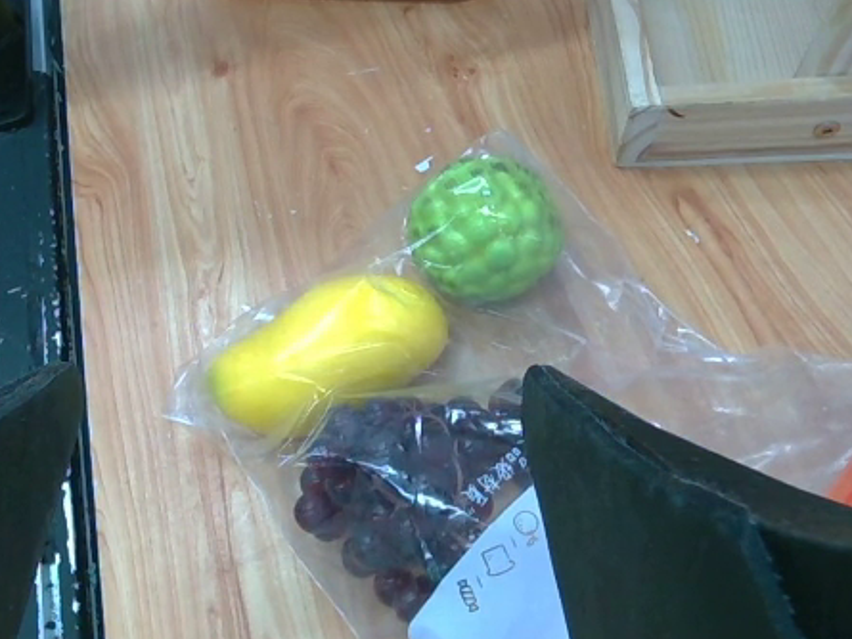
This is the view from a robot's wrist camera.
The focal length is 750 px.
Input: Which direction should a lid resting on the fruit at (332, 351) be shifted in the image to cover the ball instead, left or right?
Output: Right
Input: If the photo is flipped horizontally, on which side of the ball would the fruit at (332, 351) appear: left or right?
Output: Right
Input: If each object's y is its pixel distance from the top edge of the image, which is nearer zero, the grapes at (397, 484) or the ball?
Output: The ball
